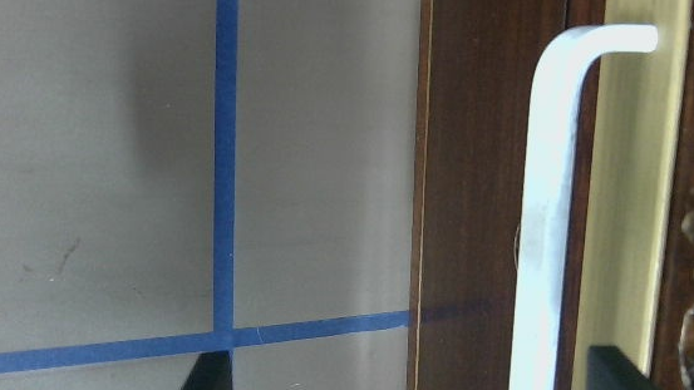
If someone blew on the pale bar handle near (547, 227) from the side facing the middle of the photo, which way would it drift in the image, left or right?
right

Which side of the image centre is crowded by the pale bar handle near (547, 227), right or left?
right

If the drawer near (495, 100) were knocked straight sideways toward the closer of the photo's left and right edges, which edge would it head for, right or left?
right

